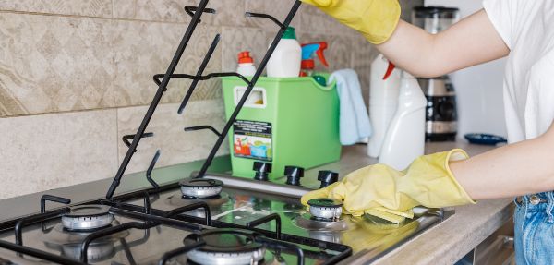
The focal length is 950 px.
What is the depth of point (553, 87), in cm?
150.5
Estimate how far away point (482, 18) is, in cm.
171.6
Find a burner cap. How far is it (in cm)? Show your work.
Position in the image: (87, 217)
Edges: (62, 221), (113, 215)
Span in the image = sqrt((113 - 62)**2 + (221 - 215)**2) = 51 px
Actual span ~ 8.0 cm
Distance from the camera = focal length * actual span / span in the image = 950 * 8.0 / 51 = 149.0 cm
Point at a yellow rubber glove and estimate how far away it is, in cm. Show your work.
Position in the image: (398, 187)
Edges: (302, 202), (455, 180)
Span in the image = sqrt((455 - 302)**2 + (202 - 180)**2) = 155 px
Actual span ~ 25.9 cm
Distance from the camera = focal length * actual span / span in the image = 950 * 25.9 / 155 = 158.7 cm
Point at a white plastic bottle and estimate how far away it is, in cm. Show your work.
Position in the image: (381, 102)
Edges: (376, 156), (384, 56)
Span in the image = sqrt((384 - 376)**2 + (156 - 56)**2) = 100 px
Actual span ~ 22.3 cm
Distance from the camera = focal length * actual span / span in the image = 950 * 22.3 / 100 = 211.8 cm
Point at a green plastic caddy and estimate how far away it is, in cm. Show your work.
Position in the image: (283, 124)
Edges: (229, 130), (338, 122)
Span in the image = sqrt((338 - 229)**2 + (130 - 122)**2) = 109 px
Actual span ~ 21.7 cm
Distance from the camera = focal length * actual span / span in the image = 950 * 21.7 / 109 = 189.1 cm
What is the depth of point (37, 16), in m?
1.595
